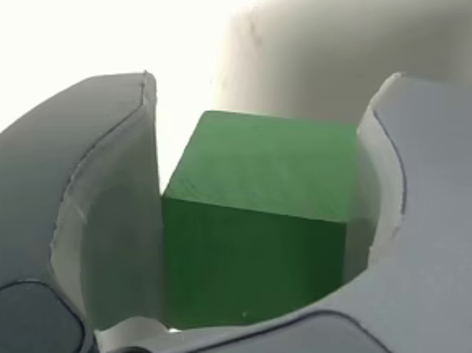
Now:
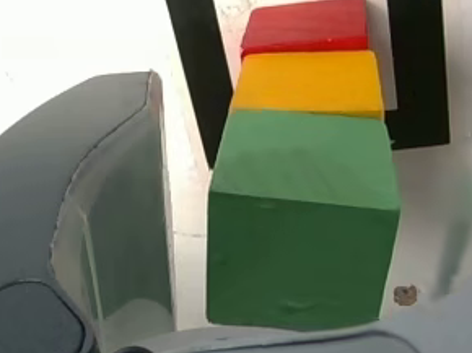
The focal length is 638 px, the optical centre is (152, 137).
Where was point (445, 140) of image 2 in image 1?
out of view
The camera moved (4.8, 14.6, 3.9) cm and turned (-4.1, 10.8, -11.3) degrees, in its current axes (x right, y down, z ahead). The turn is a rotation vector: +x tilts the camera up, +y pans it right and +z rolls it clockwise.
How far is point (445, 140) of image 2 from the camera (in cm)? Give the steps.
Match in image 1: out of view, so can't triangulate
Depth: about 24.6 cm
